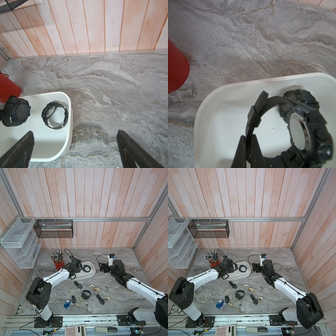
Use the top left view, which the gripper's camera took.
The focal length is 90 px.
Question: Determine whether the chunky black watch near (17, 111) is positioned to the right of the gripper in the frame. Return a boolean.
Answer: False

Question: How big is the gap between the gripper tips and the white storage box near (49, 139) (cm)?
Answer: 23.8 centimetres.

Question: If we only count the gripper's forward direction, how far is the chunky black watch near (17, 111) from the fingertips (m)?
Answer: 0.128 metres.

